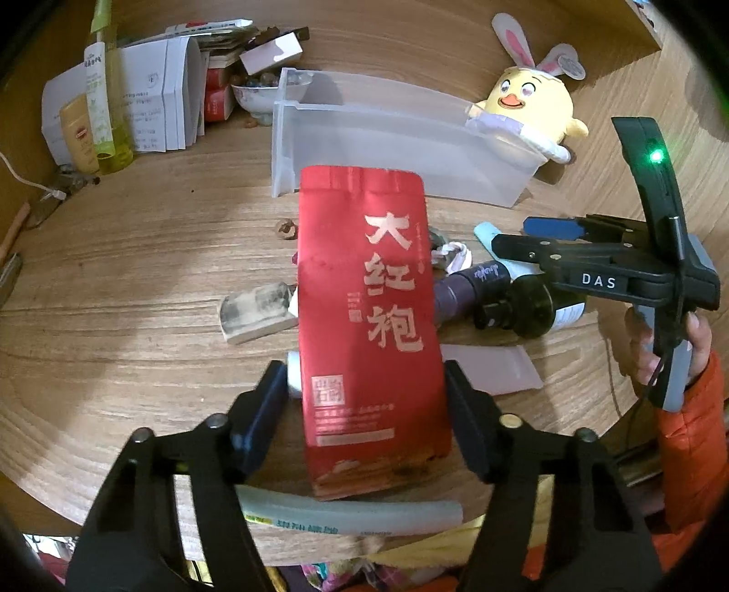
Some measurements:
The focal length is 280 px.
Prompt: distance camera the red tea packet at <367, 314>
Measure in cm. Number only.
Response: 10.3

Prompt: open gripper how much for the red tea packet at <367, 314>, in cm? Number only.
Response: 5.2

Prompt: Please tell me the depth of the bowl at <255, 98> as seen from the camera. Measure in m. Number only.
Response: 0.253

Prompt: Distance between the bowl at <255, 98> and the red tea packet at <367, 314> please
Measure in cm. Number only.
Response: 31.1

